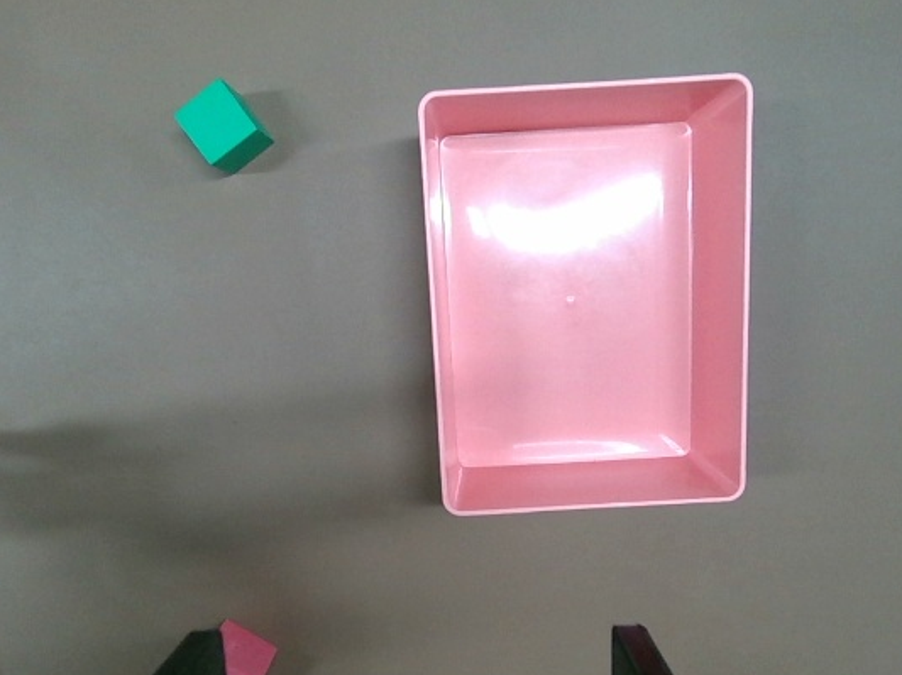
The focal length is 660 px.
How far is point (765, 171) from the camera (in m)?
0.565
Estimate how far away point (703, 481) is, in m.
0.554
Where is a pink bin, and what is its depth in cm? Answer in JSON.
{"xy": [720, 295], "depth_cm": 53.5}
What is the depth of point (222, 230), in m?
0.582
